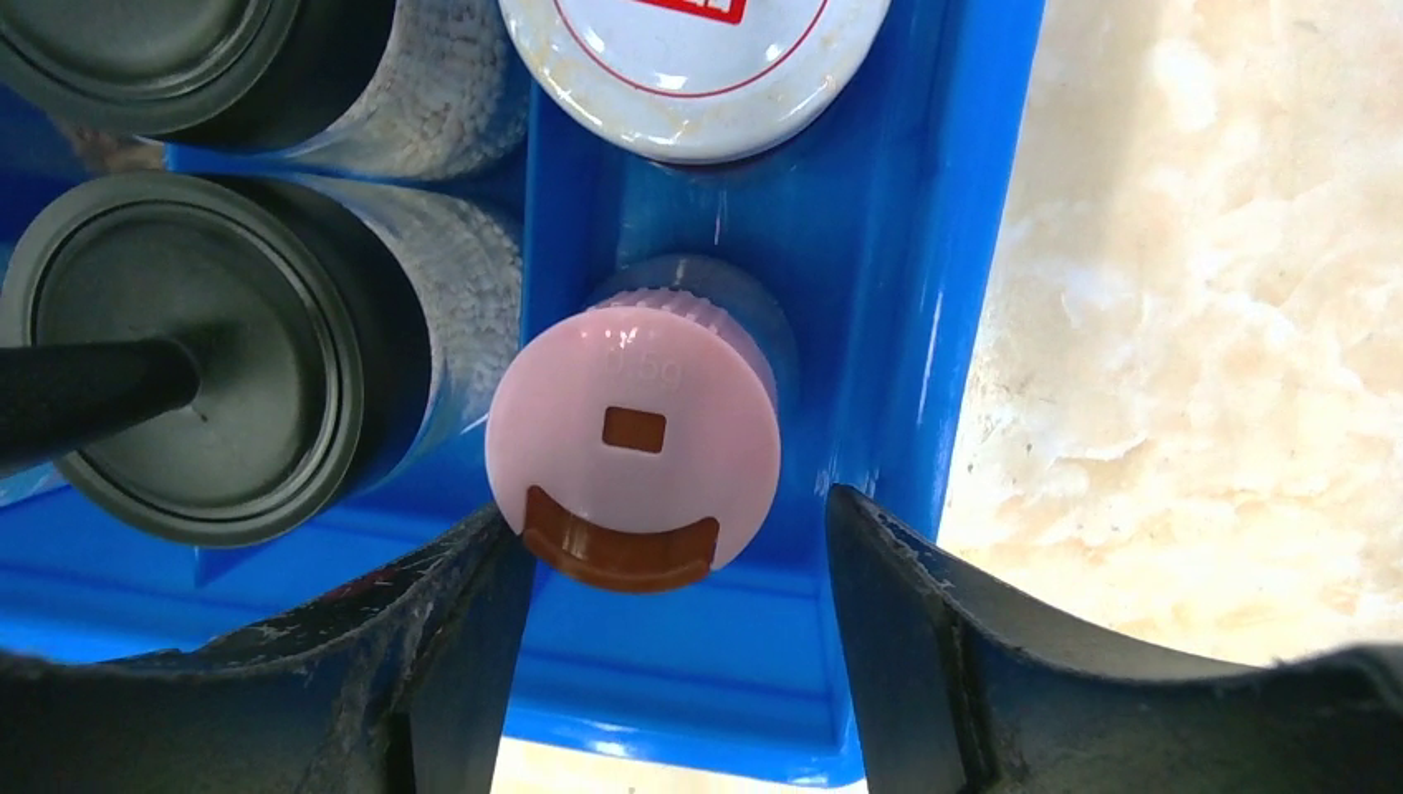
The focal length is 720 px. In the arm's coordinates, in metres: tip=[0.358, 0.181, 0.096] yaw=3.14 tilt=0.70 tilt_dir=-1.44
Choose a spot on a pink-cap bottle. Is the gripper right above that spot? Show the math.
Pink-cap bottle: pixel (636, 404)
Spot straight below the gripper: (683, 500)
Offset right in the picture ≈ -0.003 m
Offset up in the picture ≈ 0.027 m
Picture right, in the arm's axes = (cos(yaw), sin(yaw)) = (cos(3.14), sin(3.14)) = (-1.000, 0.002)
Picture up, in the arm's axes = (-sin(yaw), cos(yaw)) = (-0.002, -1.000)
Move = offset right × picture right + offset up × picture up = -0.003 × (-1.000, 0.002) + 0.027 × (-0.002, -1.000) = (0.003, -0.027) m
Goal = tip + move = (0.358, 0.181) + (0.003, -0.027) = (0.361, 0.154) m
Length of the move = √(0.003² + (-0.027)²) = 0.027 m
Lined up (within 0.02 m)? 0.027 ≥ 0.02, so no
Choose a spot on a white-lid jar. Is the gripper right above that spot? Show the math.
White-lid jar: pixel (694, 78)
Spot straight below the gripper: (683, 500)
Offset right in the picture ≈ 0.005 m
Offset up in the picture ≈ 0.075 m
Picture right, in the arm's axes = (cos(yaw), sin(yaw)) = (cos(3.14), sin(3.14)) = (-1.000, 0.002)
Picture up, in the arm's axes = (-sin(yaw), cos(yaw)) = (-0.002, -1.000)
Move = offset right × picture right + offset up × picture up = 0.005 × (-1.000, 0.002) + 0.075 × (-0.002, -1.000) = (-0.005, -0.075) m
Goal = tip + move = (0.358, 0.181) + (-0.005, -0.075) = (0.353, 0.106) m
Length of the move = √((-0.005)² + (-0.075)²) = 0.075 m
Lined up (within 0.02 m)? 0.075 ≥ 0.02, so no
